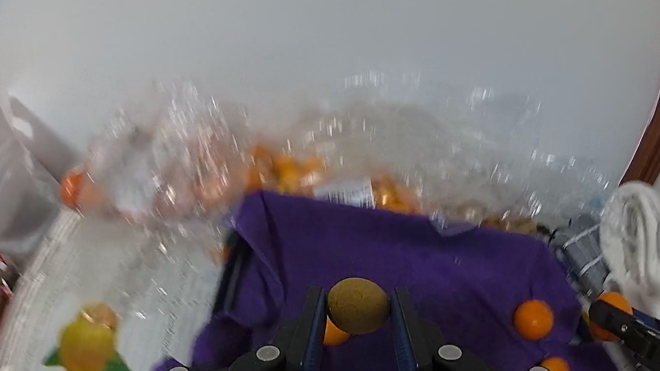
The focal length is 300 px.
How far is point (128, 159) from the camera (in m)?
0.203
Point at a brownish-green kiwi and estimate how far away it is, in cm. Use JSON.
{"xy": [358, 304], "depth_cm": 11.6}
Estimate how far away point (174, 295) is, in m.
0.194
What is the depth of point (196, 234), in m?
0.215
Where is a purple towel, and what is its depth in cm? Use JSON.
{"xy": [411, 252], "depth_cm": 28.7}
